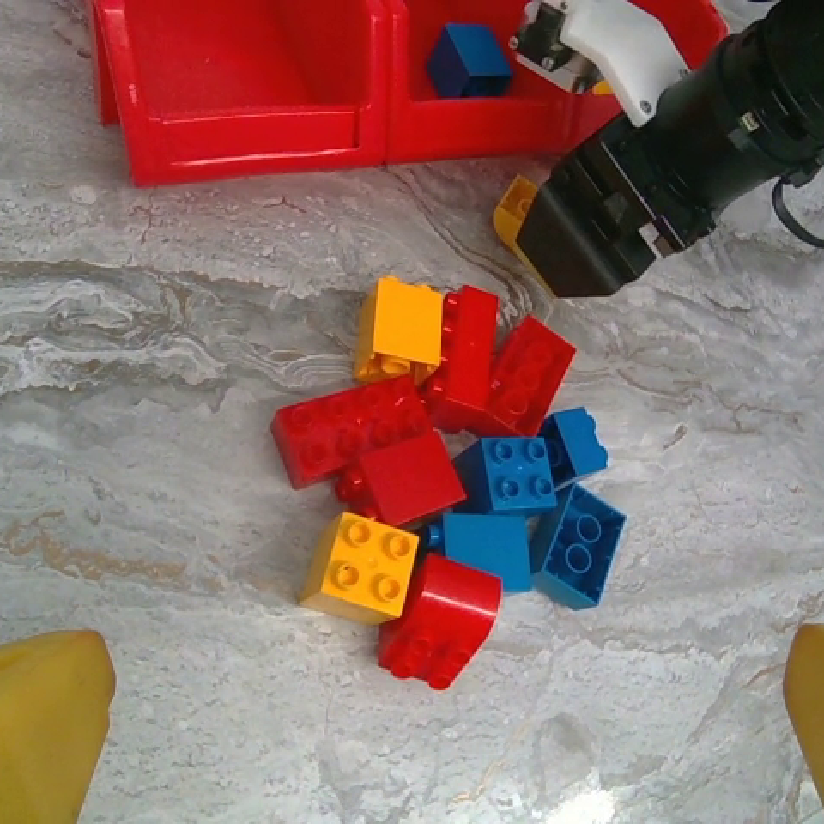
Query: The red lego at pixel (452, 605) stays put; if you carried the red tray at pixel (218, 86) there, would you move it right or left across the image?
Result: right
Query: Toward which side of the frame must the red tray at pixel (218, 86) be moved to get to the blue lego at pixel (467, 64)? Say left or right.
Result: right
Query: The red lego at pixel (452, 605) doesn't move, so does the blue lego at pixel (467, 64) have to travel farther from the camera or closer to the camera to get to it?
Result: closer
Query: Down or up: in the picture, where is the red lego at pixel (452, 605) compared with the red tray at pixel (218, 86)?
Result: down
Query: Determine whether the red lego at pixel (452, 605) is down or up from the blue lego at pixel (467, 64) in the image.
Result: down
